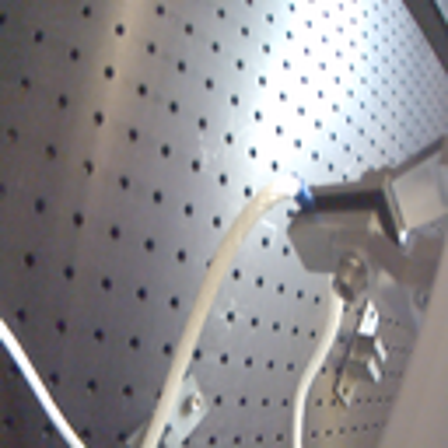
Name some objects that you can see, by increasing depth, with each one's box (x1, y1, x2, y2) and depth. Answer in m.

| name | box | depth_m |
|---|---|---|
| white cable | [0, 318, 84, 448] | 0.174 |
| metal bracket | [126, 374, 210, 448] | 0.243 |
| metal bracket | [336, 301, 388, 406] | 0.354 |

